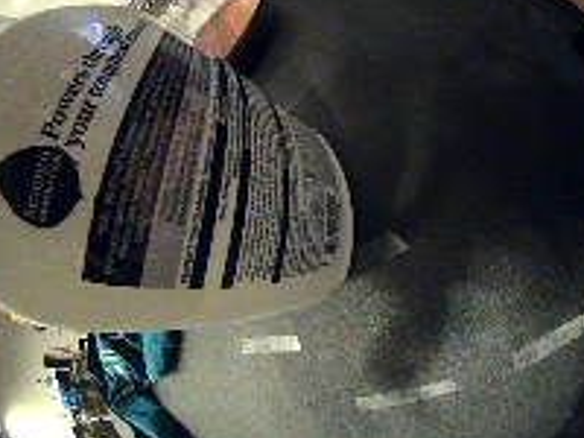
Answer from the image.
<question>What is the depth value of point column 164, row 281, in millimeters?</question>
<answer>~40mm</answer>
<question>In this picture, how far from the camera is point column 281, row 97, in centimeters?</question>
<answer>~17.1cm</answer>
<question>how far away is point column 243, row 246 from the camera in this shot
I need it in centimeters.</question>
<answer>~5.6cm</answer>
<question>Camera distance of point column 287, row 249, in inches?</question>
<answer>~2.7in</answer>
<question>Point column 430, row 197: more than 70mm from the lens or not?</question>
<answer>Yep</answer>
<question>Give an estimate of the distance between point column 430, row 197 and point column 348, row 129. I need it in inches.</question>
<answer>~2.5in</answer>
